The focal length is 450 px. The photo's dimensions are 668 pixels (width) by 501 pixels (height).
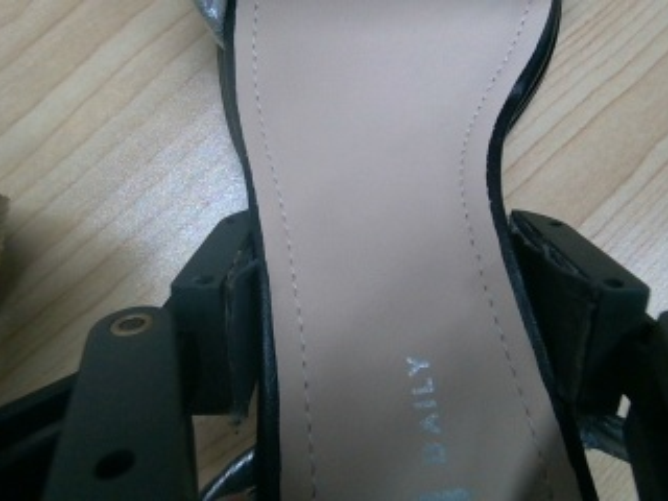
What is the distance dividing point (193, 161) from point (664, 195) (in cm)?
12.9

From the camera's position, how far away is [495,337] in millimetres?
65

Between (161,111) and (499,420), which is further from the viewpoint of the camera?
(161,111)

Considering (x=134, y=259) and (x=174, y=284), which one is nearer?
(x=174, y=284)

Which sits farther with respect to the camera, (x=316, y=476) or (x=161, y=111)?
(x=161, y=111)

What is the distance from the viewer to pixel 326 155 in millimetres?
83

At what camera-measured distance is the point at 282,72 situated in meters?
0.09

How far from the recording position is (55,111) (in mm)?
113

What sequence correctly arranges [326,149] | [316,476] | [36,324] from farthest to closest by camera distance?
[36,324] > [326,149] > [316,476]

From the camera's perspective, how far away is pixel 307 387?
6.8 centimetres

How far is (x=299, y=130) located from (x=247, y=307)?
0.03 m

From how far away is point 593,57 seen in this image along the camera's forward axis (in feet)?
0.41

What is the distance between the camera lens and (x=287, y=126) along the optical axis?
0.09m

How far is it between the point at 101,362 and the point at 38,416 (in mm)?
13

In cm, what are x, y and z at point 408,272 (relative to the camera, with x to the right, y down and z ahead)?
(1.3, 0.4, 7.6)

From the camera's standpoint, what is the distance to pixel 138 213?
0.11m

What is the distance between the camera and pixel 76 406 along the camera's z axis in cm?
5.7

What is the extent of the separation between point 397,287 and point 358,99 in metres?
0.04

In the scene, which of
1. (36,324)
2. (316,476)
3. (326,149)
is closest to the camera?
(316,476)

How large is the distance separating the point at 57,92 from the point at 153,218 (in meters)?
0.04

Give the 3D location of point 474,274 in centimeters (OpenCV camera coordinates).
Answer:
(2.3, 0.4, 7.3)

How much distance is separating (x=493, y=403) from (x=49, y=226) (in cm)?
10.5

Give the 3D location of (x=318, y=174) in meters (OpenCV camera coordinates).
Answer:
(-0.003, -0.014, 0.082)
